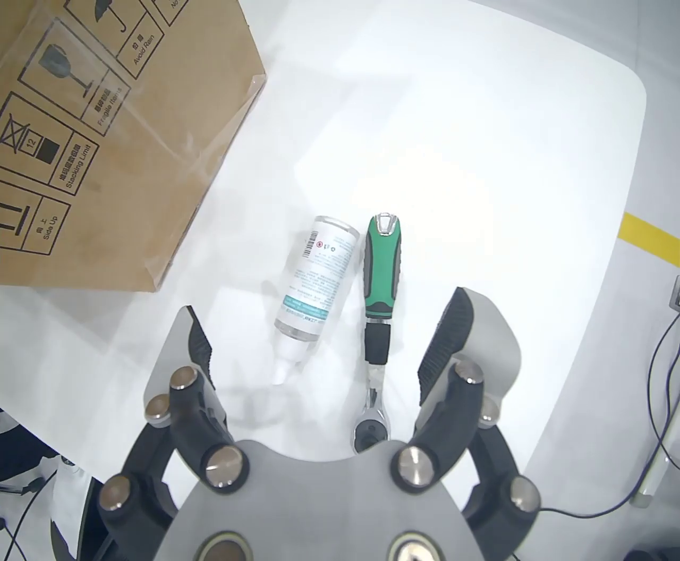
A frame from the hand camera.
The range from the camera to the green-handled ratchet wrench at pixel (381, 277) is 8 inches.
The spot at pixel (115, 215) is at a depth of 7 inches.
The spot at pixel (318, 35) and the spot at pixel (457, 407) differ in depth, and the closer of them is the spot at pixel (457, 407).
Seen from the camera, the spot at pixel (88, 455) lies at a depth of 9 inches.
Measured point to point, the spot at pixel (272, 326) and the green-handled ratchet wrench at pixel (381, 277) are 4 inches apart.
